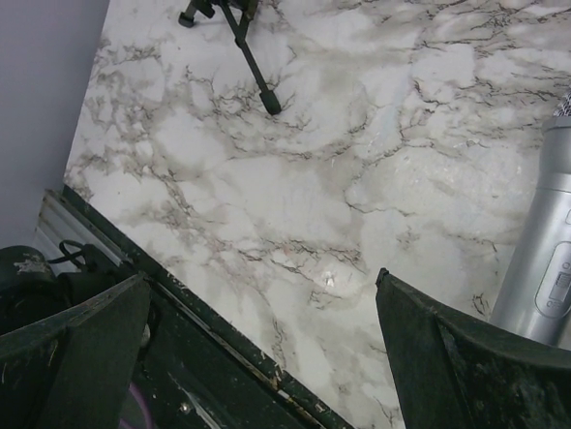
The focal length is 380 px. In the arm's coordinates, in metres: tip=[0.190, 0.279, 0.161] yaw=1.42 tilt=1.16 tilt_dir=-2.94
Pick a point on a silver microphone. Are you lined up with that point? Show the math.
Silver microphone: at (551, 252)
Spot straight below the gripper: (401, 288)
Gap right in the picture ≈ 0.089 m
Gap up in the picture ≈ 0.015 m
Picture right, in the arm's axes = (cos(yaw), sin(yaw)) = (cos(1.42), sin(1.42)) = (0.150, 0.989)
Picture up, in the arm's axes = (-sin(yaw), cos(yaw)) = (-0.989, 0.150)
Move = gap right × picture right + gap up × picture up = 0.089 × (0.150, 0.989) + 0.015 × (-0.989, 0.150) = (-0.001, 0.090) m
Goal = tip + move = (0.190, 0.279) + (-0.001, 0.090) = (0.189, 0.369) m
Distance to move = √((-0.001)² + 0.090²) = 0.090 m
Lined up (within 0.02 m)? 0.090 ≥ 0.02, so no
